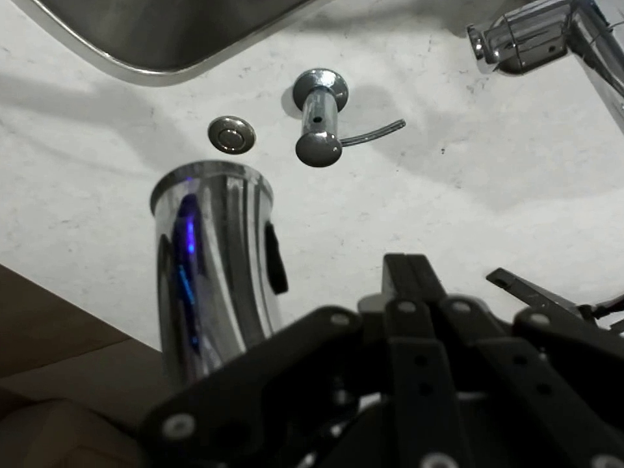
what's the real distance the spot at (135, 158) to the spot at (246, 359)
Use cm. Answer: 45.6
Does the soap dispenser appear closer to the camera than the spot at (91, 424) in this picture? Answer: Yes
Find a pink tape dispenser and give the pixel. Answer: No pink tape dispenser visible
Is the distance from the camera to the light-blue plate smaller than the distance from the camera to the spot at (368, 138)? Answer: No light-blue plate in this image
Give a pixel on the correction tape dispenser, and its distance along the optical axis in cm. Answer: Not in this picture
